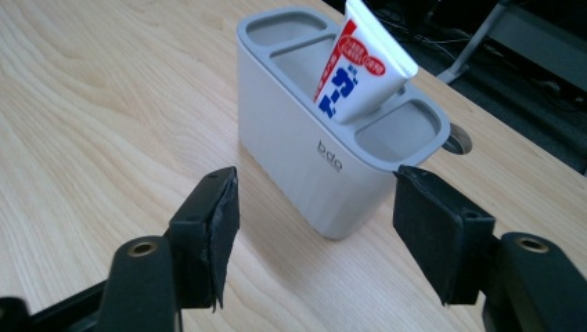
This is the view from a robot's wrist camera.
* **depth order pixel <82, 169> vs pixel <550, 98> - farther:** pixel <550, 98>
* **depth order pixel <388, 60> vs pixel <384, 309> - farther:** pixel <384, 309>
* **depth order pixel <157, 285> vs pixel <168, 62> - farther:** pixel <168, 62>
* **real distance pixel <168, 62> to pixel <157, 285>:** 333 millimeters
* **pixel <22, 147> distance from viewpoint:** 249 millimeters
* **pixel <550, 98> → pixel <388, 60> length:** 1906 millimeters
